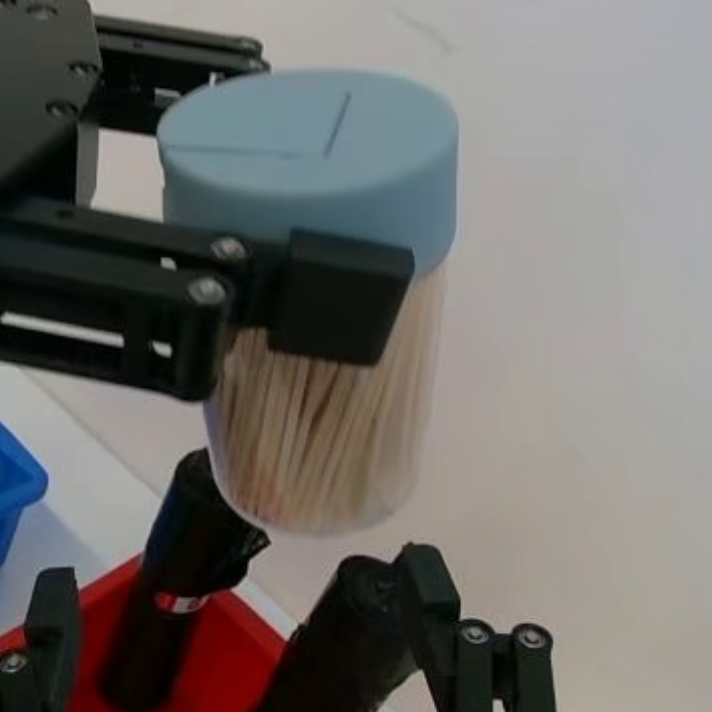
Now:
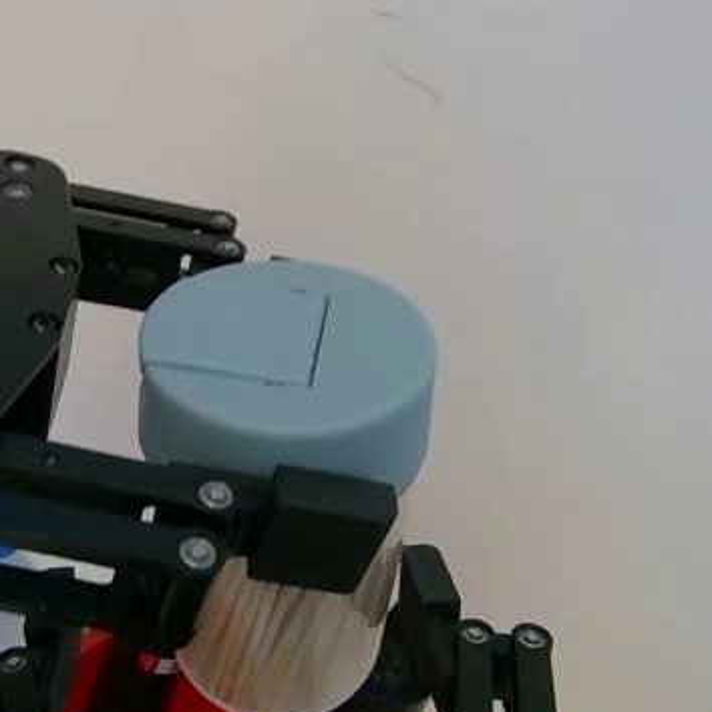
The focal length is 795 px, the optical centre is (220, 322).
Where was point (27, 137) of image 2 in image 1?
hidden
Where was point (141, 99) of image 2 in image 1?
hidden
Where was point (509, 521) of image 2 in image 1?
[525, 467]
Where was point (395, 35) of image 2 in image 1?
out of view
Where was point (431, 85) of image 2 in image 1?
[443, 32]
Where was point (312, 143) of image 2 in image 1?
hidden
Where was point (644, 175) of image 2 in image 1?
[658, 114]
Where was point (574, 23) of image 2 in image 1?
out of view
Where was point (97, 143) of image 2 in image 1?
hidden
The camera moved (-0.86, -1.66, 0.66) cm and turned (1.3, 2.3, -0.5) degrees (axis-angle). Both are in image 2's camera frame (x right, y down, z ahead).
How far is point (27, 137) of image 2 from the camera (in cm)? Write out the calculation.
In image 1: hidden, so can't triangulate
Depth ≈ 55.1 cm
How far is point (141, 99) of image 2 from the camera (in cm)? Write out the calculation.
In image 1: hidden, so can't triangulate
Depth ≈ 48.9 cm
